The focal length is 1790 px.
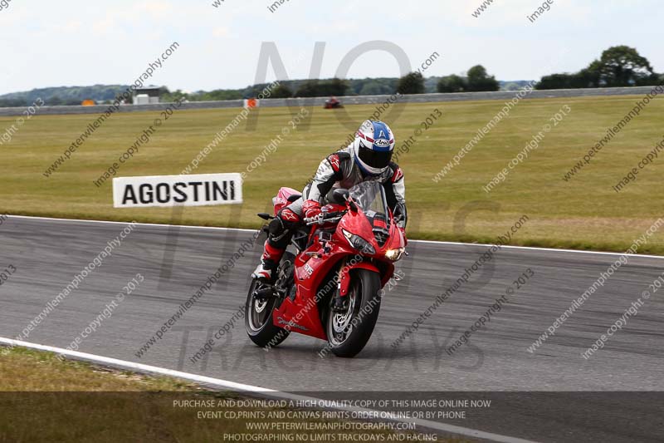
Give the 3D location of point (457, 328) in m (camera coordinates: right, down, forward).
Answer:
(1.22, 1.04, 17.37)

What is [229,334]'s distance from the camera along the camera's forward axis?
17.2 meters

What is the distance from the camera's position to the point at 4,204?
152 feet

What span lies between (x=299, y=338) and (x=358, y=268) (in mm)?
3317

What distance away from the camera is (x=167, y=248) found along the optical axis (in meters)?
29.7

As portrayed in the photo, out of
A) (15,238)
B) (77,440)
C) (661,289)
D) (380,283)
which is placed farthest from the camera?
(15,238)

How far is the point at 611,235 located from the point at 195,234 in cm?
780

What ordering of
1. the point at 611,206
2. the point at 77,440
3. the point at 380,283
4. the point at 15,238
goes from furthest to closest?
the point at 611,206 > the point at 15,238 > the point at 380,283 > the point at 77,440

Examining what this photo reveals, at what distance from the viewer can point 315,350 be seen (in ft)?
51.4

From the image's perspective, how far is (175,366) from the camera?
14398 mm

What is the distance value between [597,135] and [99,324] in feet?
186

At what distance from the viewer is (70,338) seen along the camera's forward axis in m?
16.7

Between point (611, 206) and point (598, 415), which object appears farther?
point (611, 206)

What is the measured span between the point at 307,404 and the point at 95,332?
5771mm

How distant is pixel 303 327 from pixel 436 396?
289 centimetres

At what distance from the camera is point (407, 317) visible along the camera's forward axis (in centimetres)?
1870

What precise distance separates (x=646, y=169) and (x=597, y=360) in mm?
41878

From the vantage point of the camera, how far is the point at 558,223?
125ft

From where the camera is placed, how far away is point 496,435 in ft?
34.7

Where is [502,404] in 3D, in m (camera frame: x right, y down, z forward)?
(1.14, 1.22, 11.94)

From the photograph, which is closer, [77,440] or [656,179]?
[77,440]

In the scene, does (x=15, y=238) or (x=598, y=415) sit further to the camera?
(x=15, y=238)

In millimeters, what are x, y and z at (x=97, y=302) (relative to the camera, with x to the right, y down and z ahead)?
(-2676, 928, 20391)
